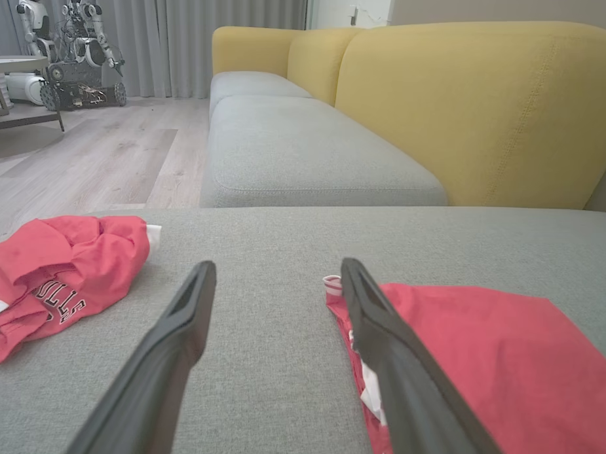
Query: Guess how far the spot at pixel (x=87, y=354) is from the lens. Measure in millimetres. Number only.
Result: 239
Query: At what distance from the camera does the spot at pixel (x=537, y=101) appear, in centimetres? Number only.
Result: 64.4
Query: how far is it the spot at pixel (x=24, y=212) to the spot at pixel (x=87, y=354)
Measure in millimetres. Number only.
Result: 1251
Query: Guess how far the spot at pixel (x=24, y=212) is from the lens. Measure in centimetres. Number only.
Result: 111.2
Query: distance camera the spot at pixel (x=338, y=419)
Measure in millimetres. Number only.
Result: 219
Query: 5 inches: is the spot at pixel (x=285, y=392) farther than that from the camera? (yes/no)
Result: yes
